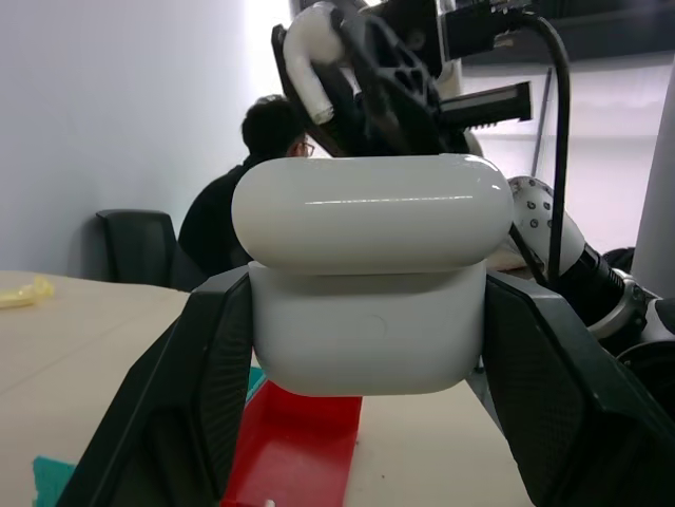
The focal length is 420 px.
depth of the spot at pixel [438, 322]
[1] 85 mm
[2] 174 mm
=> [1] 85 mm
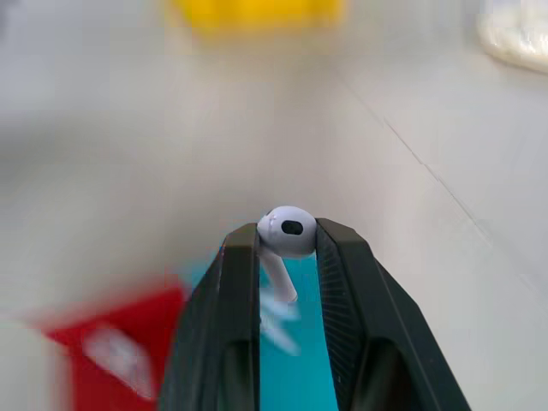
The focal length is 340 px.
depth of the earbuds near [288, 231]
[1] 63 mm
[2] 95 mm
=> [2] 95 mm
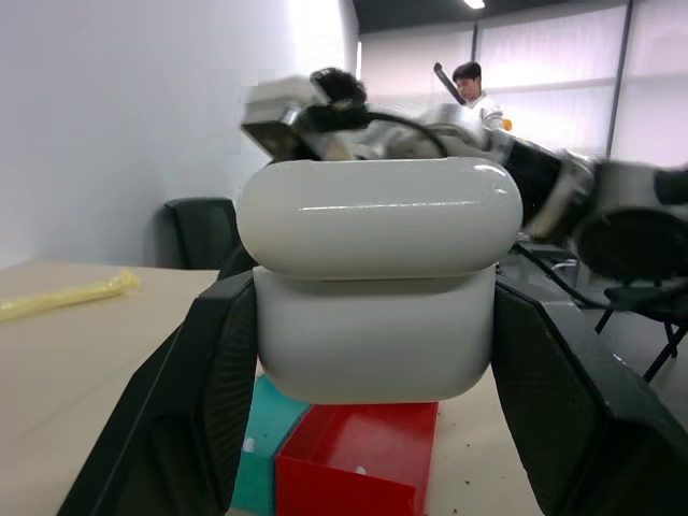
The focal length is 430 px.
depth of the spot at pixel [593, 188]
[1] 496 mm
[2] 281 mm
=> [2] 281 mm
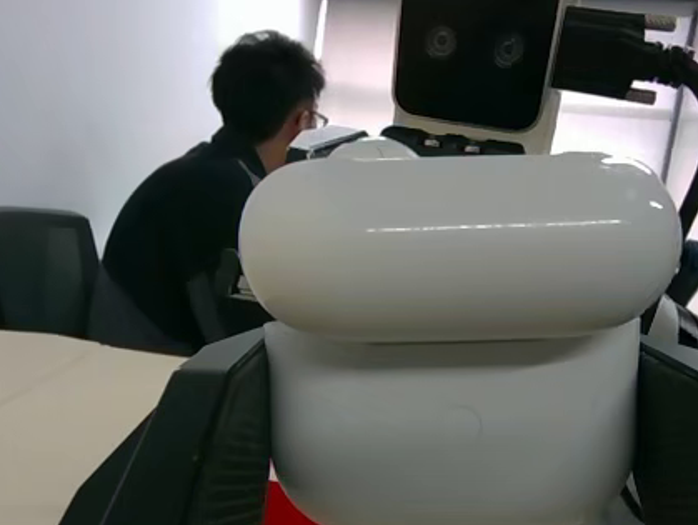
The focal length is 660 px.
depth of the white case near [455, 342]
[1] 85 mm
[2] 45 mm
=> [1] 85 mm
